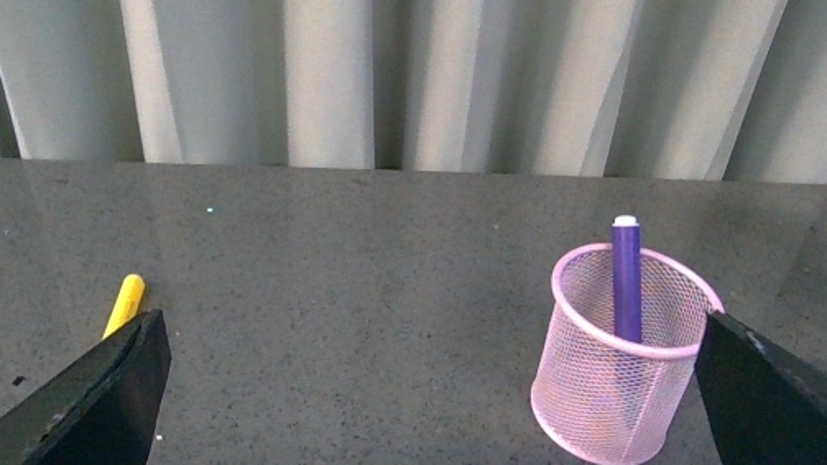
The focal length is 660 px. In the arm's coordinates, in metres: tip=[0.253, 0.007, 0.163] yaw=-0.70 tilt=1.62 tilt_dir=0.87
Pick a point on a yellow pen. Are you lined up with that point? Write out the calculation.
Yellow pen: at (124, 304)
Spot straight below the gripper: below the image
Error right in the image ≈ -0.169 m
Error up in the image ≈ 0.289 m
Image right, in the arm's axes = (cos(yaw), sin(yaw)) = (cos(-0.70), sin(-0.70)) = (0.765, -0.644)
Image up, in the arm's axes = (-sin(yaw), cos(yaw)) = (0.644, 0.765)
Move = error right · image right + error up · image up = -0.169 · (0.765, -0.644) + 0.289 · (0.644, 0.765) = (0.057, 0.330) m
New position = tip + move = (0.253, 0.007) + (0.057, 0.330) = (0.310, 0.337) m
Distance to move = √(0.057² + 0.330²) = 0.335 m
Lined up (within 0.02 m)? 0.335 ≥ 0.02, so no
